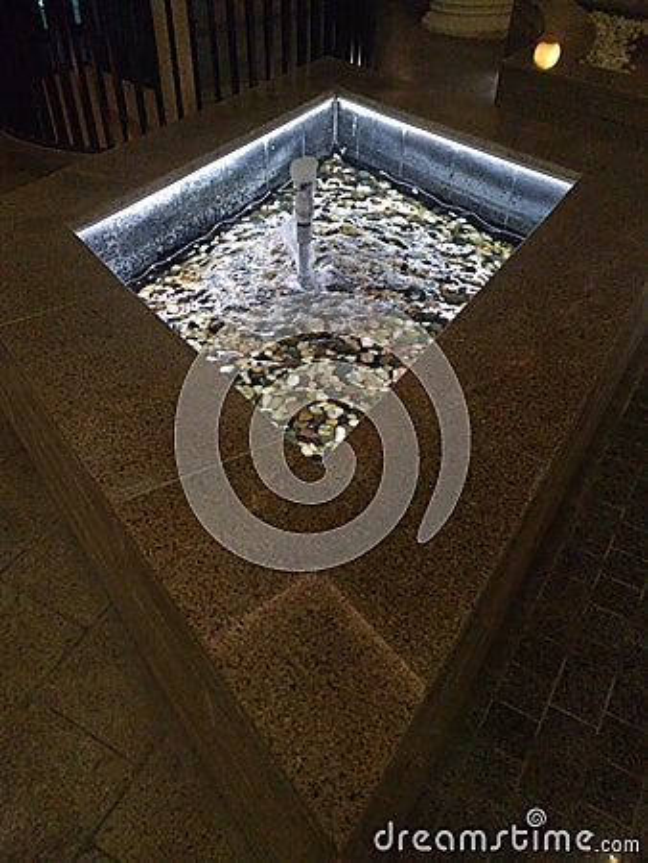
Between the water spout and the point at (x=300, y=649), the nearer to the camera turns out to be the point at (x=300, y=649).
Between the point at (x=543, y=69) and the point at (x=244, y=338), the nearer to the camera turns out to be the point at (x=244, y=338).
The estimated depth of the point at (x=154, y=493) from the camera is 1.43 m.
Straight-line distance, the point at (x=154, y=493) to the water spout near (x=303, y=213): 1.11 m.
